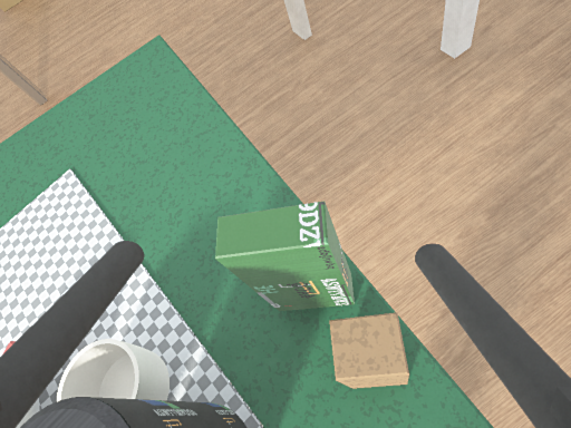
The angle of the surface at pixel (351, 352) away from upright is 90 deg.
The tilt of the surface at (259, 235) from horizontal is 0 deg.
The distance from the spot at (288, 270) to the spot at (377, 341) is 5 centimeters.
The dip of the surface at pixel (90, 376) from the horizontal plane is 88 deg.
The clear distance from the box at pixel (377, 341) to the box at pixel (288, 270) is 2 centimeters.
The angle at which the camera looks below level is 59 deg.
